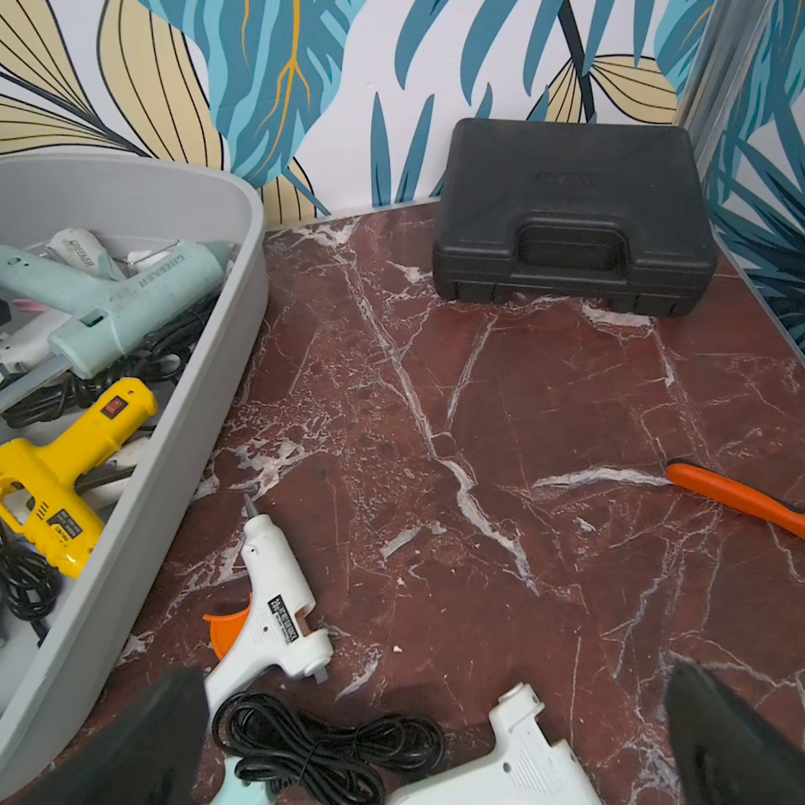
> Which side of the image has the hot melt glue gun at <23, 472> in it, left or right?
left
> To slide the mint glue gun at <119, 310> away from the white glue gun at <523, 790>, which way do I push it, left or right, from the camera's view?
left
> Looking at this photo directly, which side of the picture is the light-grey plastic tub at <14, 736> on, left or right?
left
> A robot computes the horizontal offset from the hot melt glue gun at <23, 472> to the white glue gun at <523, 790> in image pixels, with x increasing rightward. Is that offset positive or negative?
positive
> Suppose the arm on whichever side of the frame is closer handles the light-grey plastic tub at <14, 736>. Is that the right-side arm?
no
